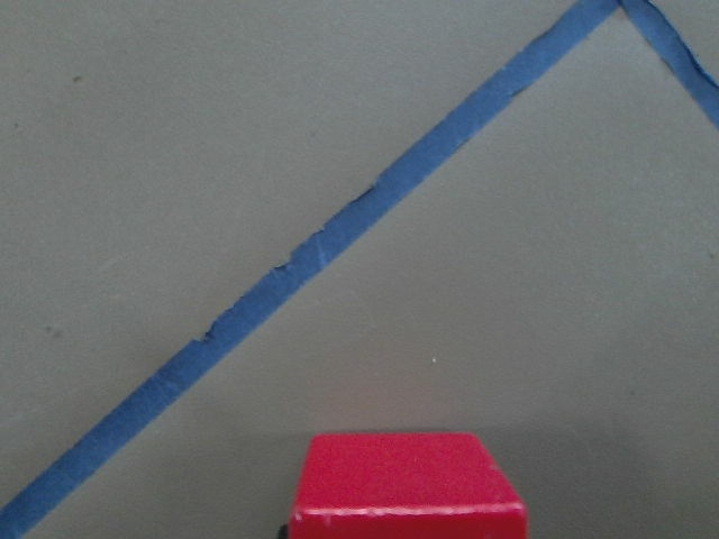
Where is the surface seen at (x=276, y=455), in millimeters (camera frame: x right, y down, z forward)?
(-24, 54, 153)

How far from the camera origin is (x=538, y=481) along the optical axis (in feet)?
0.526

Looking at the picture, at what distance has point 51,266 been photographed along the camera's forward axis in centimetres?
14.7

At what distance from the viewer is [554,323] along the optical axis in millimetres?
160

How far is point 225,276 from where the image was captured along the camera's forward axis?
0.151 metres

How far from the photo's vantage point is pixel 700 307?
16.4 cm

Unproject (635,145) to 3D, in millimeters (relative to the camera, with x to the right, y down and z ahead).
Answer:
(85, -39, 161)

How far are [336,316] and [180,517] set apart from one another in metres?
0.073

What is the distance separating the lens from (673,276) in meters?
0.163

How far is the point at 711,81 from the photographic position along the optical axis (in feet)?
0.535

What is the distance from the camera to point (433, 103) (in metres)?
0.155

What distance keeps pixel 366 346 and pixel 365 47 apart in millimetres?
88

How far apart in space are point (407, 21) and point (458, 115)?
0.103 feet

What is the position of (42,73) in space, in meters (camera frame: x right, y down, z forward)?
(-0.089, -0.056, 0.145)

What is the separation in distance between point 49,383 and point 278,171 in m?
0.088

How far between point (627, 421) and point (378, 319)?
8.5cm

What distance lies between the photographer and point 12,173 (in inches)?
5.72

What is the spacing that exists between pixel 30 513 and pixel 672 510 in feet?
0.633
